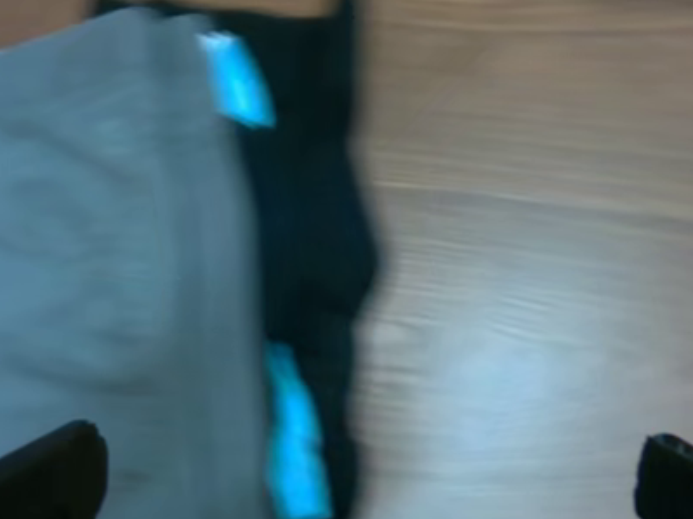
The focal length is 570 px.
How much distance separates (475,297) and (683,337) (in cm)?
13.1

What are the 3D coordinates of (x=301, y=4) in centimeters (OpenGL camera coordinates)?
(-3.1, 17.8, -39.3)

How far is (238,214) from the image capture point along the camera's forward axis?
1.015 ft

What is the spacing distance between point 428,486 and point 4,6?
16.66 inches

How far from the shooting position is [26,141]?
13.20 inches

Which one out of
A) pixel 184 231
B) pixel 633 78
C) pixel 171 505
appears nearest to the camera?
pixel 171 505

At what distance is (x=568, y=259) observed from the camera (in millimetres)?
348

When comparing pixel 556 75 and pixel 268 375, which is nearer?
pixel 268 375

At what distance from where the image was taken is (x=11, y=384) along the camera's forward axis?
11.78 inches

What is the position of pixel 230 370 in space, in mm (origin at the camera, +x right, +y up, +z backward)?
(-57, -55, -282)

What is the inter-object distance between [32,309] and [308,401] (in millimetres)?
158

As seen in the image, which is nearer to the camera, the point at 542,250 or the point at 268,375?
the point at 268,375

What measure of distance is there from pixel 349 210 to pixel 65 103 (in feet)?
0.586

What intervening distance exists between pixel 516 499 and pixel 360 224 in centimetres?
18.2

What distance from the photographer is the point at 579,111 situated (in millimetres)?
370

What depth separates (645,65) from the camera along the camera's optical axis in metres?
0.377

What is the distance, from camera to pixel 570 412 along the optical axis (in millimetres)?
327

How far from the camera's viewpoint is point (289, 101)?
1.145 ft

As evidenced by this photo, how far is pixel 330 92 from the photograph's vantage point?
348mm

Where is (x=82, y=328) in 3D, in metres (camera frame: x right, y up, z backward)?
(-0.138, -0.036, -0.303)

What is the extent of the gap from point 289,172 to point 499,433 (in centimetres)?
19.4

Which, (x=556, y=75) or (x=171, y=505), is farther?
(x=556, y=75)

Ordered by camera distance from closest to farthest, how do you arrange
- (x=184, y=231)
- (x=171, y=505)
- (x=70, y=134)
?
(x=171, y=505) < (x=184, y=231) < (x=70, y=134)
